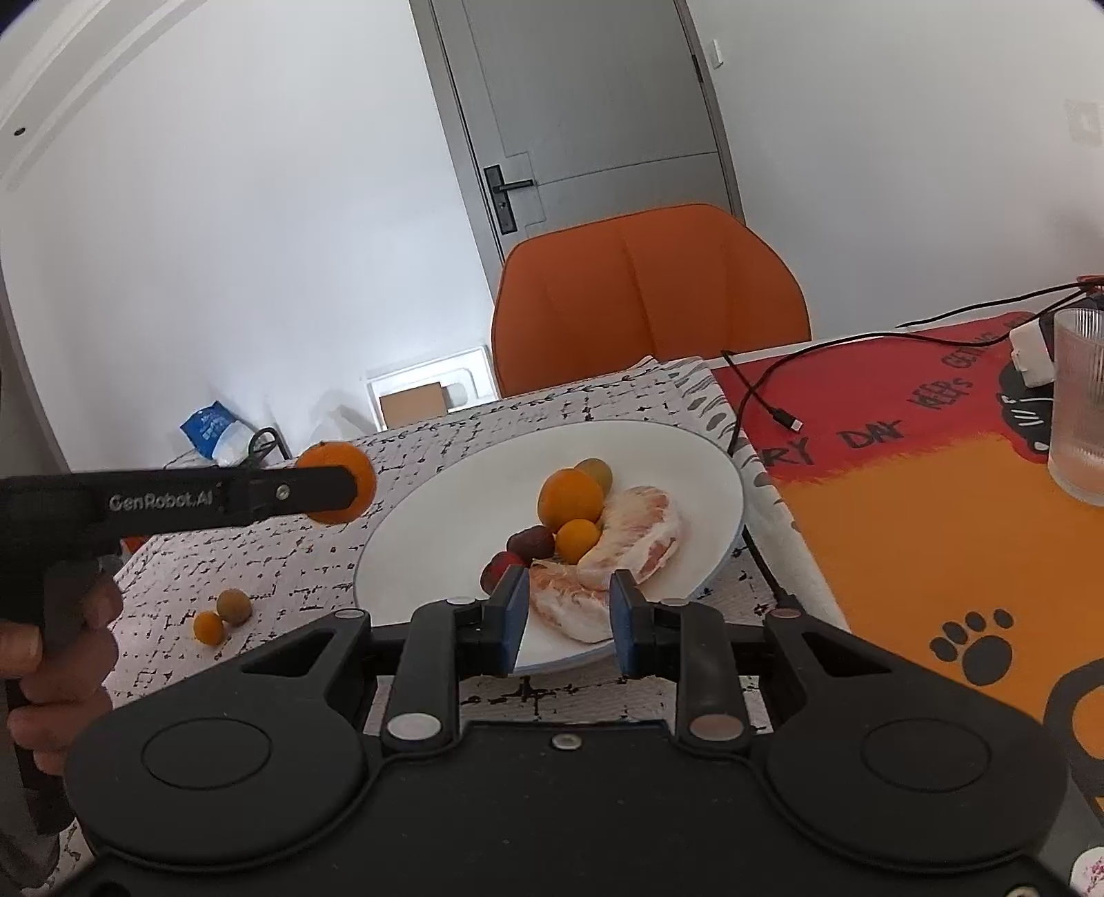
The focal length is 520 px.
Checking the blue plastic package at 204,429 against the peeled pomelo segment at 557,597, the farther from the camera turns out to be the blue plastic package.
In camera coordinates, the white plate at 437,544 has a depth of 11.7 inches.
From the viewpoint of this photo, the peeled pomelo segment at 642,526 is 9.6 inches away.
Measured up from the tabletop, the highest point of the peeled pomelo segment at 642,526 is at 1.4 inches.
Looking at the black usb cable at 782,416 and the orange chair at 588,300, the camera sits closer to the black usb cable.
